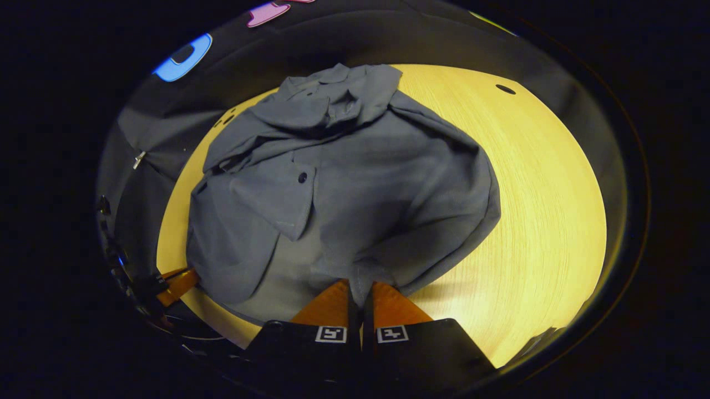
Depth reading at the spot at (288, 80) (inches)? 14.9 inches.
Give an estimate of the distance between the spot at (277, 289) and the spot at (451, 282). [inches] 6.4 inches.
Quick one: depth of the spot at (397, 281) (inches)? 4.8 inches.
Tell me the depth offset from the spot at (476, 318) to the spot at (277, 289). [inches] 1.9 inches.
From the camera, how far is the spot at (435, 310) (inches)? 4.5 inches.
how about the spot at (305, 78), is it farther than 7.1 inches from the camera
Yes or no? Yes.
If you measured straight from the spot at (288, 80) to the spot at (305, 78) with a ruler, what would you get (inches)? 2.1 inches.
